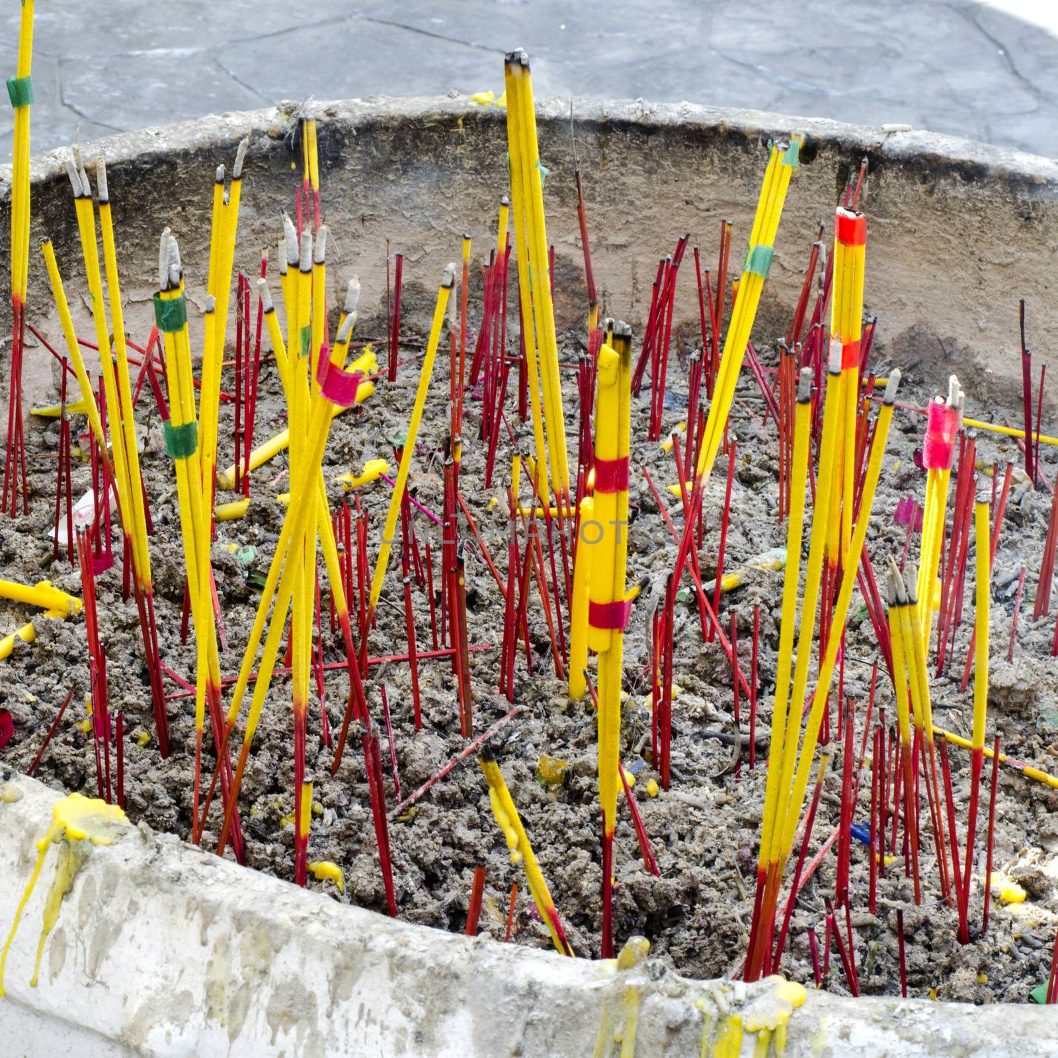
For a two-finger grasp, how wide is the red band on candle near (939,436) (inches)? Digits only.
0.5
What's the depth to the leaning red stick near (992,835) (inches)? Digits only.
33.0
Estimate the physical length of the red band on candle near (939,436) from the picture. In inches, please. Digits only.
1.1
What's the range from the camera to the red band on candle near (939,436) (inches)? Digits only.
32.2
